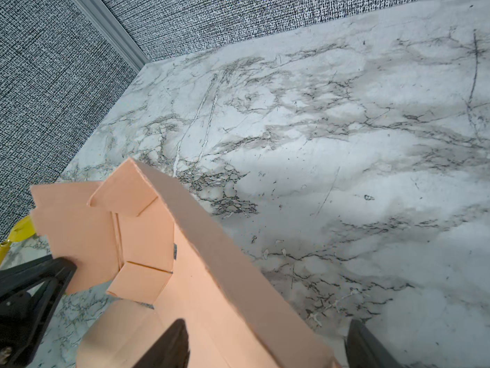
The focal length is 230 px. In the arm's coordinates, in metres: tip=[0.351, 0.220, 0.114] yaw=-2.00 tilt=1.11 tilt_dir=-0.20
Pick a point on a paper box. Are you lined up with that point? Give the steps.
Paper box: at (130, 226)
Where the gripper would land if it went straight down: (323, 349)
Gap right in the image ~ -0.119 m
Gap up in the image ~ 0.075 m
Image right, in the arm's axes = (cos(yaw), sin(yaw)) = (cos(-2.00), sin(-2.00)) = (-0.416, -0.909)
Image up, in the arm's axes = (-sin(yaw), cos(yaw)) = (0.909, -0.416)
Move = gap right * image right + gap up * image up = -0.119 * (-0.416, -0.909) + 0.075 * (0.909, -0.416) = (0.118, 0.077) m
Goal = tip + move = (0.351, 0.220) + (0.118, 0.077) = (0.469, 0.297) m
Distance to move = sqrt(0.118**2 + 0.077**2) = 0.141 m
Lined up (within 0.02 m)? 0.141 >= 0.02, so no
